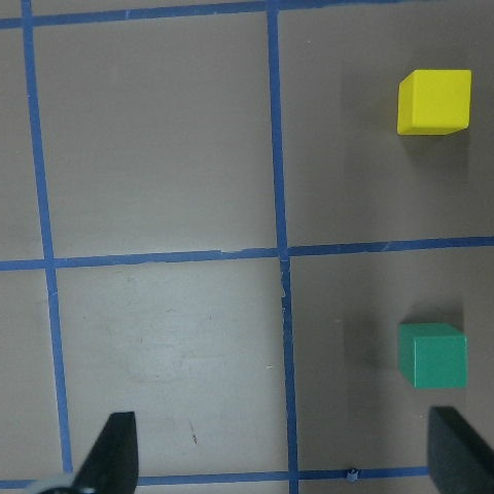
> To pick up the yellow block at pixel [434, 101], how wide is it across (mm)? Roughly is fine. Leave out the unit.
64
> open gripper how much for the green block at pixel [433, 355] (mm)? Roughly is fine. Leave out the unit.
63
> How far is it from the green block at pixel [433, 355] over to the yellow block at pixel [434, 101] (mm)? Roughly is fine. Leave out the unit.
228
